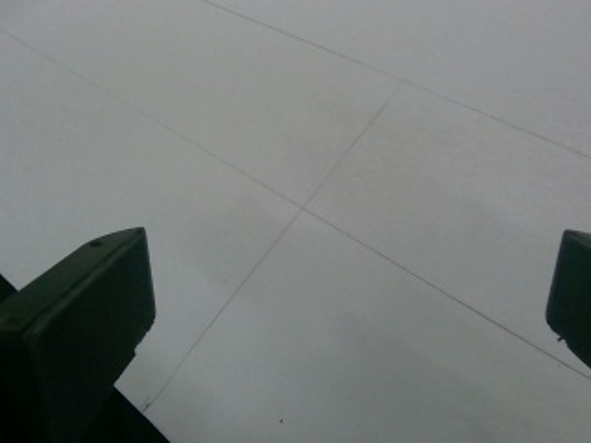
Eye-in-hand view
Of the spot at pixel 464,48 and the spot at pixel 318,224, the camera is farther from the spot at pixel 464,48.
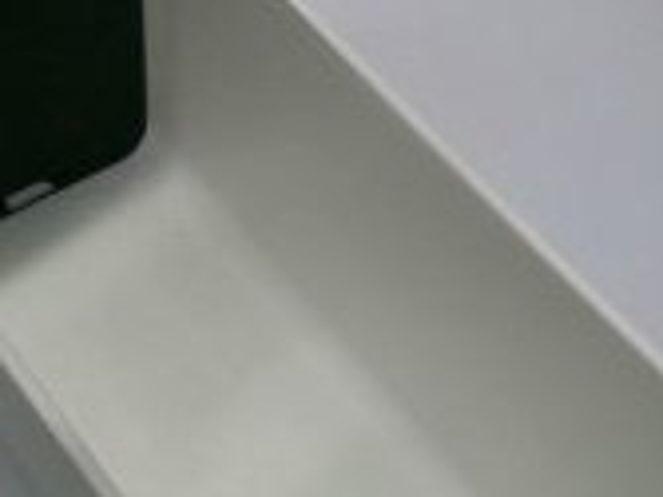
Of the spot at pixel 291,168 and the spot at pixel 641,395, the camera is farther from the spot at pixel 291,168.
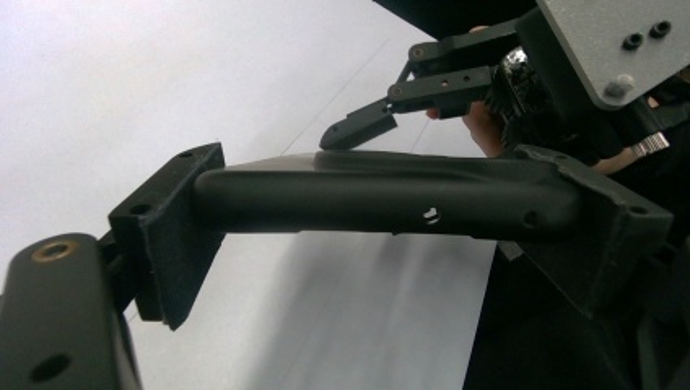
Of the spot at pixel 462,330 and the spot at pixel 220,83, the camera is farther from the spot at pixel 220,83.
